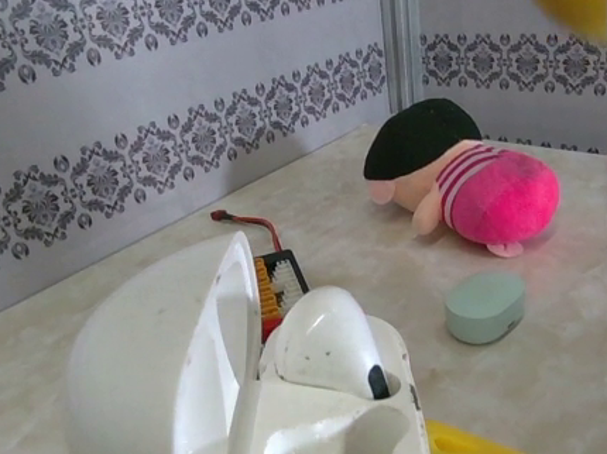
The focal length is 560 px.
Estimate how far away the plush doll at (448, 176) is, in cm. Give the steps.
Real span ≈ 16.4 cm
Endpoints: (380, 130), (536, 235)
Apparent span = √((536 − 380)² + (235 − 130)²) = 188 px
Depth = focal length × real span ÷ apparent span = 560 × 16.4 ÷ 188 = 48.9 cm
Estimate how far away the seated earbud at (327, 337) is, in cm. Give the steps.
Real span ≈ 1.4 cm
Endpoints: (278, 327), (378, 348)
Apparent span = √((378 − 278)² + (348 − 327)²) = 102 px
Depth = focal length × real span ÷ apparent span = 560 × 1.4 ÷ 102 = 7.7 cm
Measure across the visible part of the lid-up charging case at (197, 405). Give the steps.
Real span ≈ 3.9 cm
Endpoints: (68, 405), (418, 405)
Apparent span = 418 − 68 = 350 px
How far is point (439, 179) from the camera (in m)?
0.462
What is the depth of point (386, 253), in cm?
46.8
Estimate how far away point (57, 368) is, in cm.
38.7
